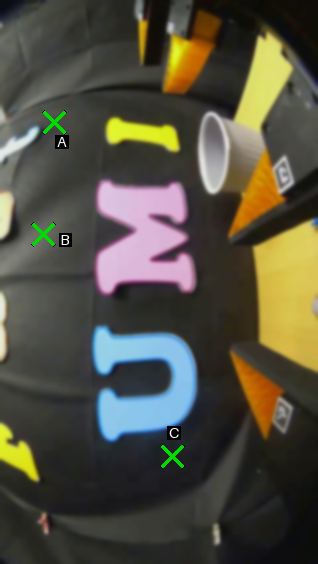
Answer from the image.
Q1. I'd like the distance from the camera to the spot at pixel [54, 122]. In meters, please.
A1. 0.548 metres.

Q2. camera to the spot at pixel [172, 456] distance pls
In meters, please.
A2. 0.447 metres.

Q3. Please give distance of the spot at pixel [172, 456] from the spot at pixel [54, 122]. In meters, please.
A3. 1.230 metres.

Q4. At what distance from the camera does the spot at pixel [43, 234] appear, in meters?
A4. 0.486 metres.

